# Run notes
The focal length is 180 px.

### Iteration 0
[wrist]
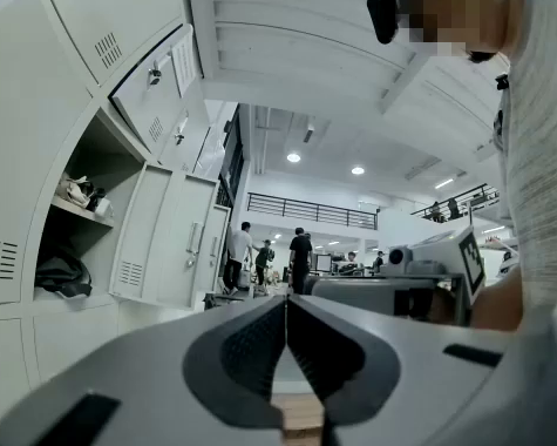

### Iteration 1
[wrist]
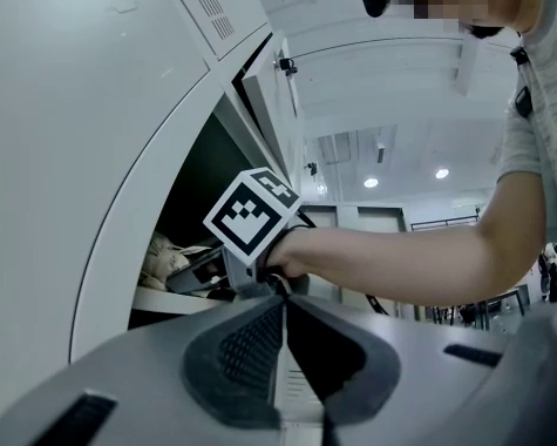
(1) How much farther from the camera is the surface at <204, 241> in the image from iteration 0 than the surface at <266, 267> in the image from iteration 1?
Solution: 32.2 centimeters
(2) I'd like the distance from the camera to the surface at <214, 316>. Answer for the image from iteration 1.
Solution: 7.6 centimeters
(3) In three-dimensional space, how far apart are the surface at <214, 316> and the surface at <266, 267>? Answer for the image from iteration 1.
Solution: 12.6 centimeters
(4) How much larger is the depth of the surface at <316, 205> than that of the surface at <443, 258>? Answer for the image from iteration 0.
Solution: 478.8 centimeters
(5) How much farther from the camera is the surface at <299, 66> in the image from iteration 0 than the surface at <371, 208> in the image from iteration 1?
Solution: 98.4 centimeters
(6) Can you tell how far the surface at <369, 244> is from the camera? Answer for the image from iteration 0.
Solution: 488.3 centimeters
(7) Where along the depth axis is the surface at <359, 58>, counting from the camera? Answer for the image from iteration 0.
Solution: 117.2 centimeters
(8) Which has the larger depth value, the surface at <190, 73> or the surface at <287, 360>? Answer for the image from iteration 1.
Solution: The surface at <287, 360>
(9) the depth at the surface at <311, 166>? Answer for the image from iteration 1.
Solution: 50.3 centimeters
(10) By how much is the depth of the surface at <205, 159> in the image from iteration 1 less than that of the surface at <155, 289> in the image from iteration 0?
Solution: 16.9 centimeters
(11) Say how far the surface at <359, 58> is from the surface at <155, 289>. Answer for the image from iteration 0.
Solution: 219.1 centimeters
